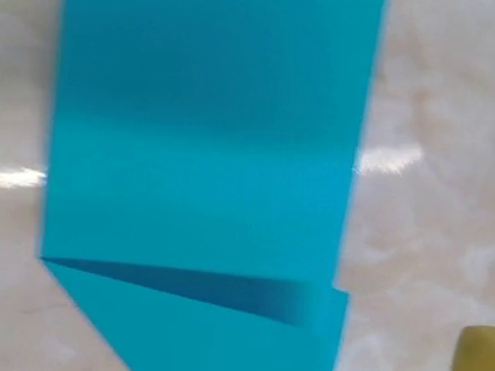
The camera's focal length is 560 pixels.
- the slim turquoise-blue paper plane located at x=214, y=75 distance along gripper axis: 11 cm
